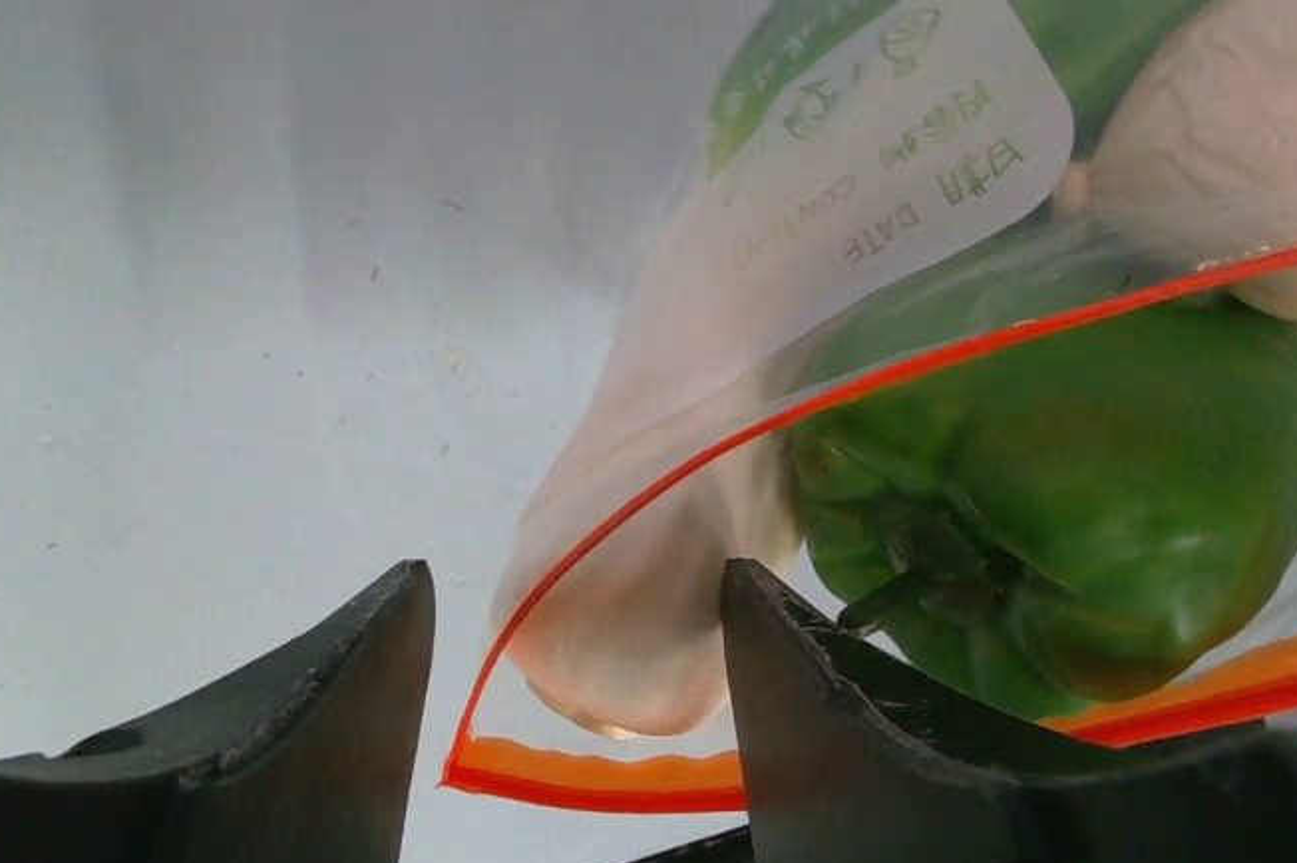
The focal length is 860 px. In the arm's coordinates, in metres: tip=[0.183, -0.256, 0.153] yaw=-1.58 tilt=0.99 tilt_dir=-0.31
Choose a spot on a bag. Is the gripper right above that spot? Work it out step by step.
Bag: at (1049, 458)
Going straight down, the gripper lands at: (554, 584)
Gap right in the image ≈ 0.077 m
Gap up in the image ≈ 0.022 m
Image right, in the arm's axes = (cos(yaw), sin(yaw)) = (cos(-1.58), sin(-1.58)) = (-0.009, -1.000)
Image up, in the arm's axes = (-sin(yaw), cos(yaw)) = (1.000, -0.009)
Move = gap right * image right + gap up * image up = 0.077 * (-0.009, -1.000) + 0.022 * (1.000, -0.009) = (0.021, -0.077) m
Goal = tip + move = (0.183, -0.256) + (0.021, -0.077) = (0.204, -0.333) m
Length of the move = sqrt(0.021^2 + (-0.077)^2) = 0.080 m
Lined up (within 0.02 m)? 0.080 >= 0.02, so no
